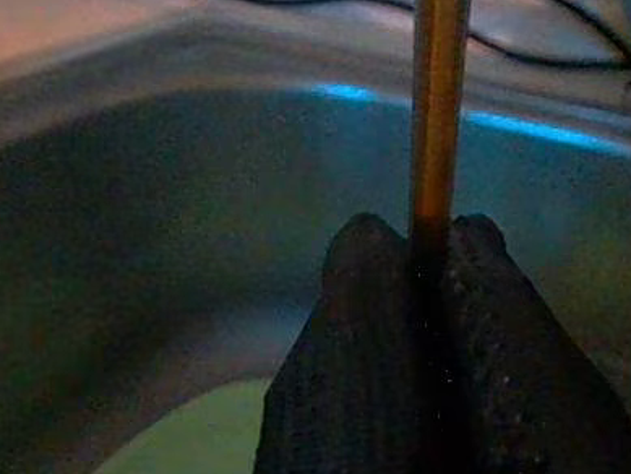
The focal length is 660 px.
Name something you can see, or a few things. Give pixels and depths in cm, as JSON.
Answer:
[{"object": "slim utensil", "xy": [440, 34], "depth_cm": 7.9}]

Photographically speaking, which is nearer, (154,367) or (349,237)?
(349,237)

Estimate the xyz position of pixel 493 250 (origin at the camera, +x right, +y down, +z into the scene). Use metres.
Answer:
(0.024, 0.002, 0.085)

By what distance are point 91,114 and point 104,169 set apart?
2.5 cm

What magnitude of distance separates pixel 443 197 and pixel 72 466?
0.955ft

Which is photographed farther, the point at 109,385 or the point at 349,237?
the point at 109,385

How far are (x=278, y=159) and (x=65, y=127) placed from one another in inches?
4.02

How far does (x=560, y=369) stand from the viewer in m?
0.063

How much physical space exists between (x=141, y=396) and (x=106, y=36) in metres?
0.195

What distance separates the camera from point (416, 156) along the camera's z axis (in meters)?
0.086

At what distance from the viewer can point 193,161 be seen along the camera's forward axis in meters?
0.328

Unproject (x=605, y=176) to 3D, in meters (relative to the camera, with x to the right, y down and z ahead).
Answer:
(0.131, -0.027, 0.284)

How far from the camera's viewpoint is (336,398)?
2.41 inches

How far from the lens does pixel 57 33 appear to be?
0.360 meters

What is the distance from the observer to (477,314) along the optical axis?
72 millimetres

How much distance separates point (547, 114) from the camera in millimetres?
298

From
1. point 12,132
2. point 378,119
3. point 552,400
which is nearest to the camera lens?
point 552,400

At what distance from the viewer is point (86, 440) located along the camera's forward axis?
0.331 meters
